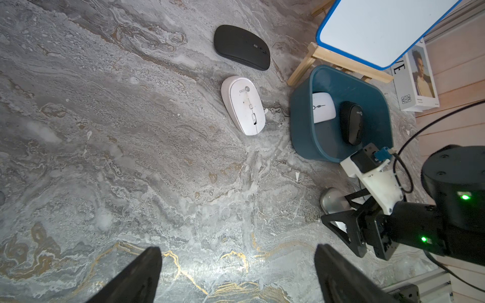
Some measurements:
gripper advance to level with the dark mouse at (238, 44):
11 in
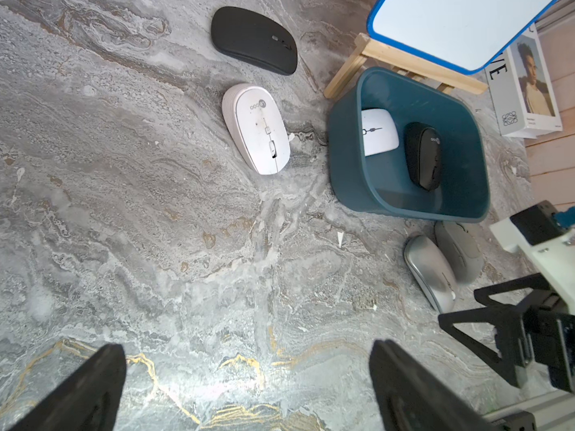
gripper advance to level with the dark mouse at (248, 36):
11 in
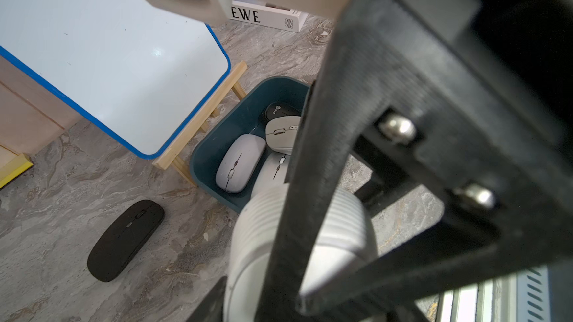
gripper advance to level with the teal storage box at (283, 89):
15 in
